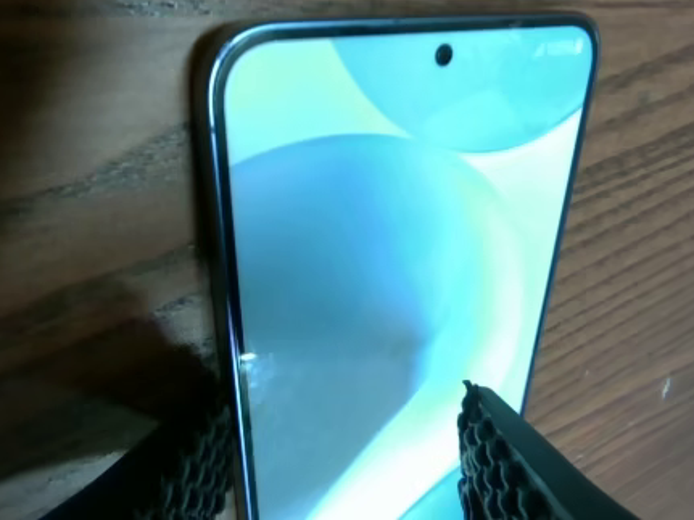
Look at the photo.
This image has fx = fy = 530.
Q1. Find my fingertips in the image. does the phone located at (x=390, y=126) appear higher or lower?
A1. The phone located at (x=390, y=126) is higher in the image.

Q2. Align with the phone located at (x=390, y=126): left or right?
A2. Right.

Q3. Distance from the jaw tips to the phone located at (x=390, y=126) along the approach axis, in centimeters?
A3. Close to 0.9cm.

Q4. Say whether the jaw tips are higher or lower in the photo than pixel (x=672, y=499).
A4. The jaw tips are higher in the photo.

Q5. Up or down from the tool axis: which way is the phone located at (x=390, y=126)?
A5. You'd move up.

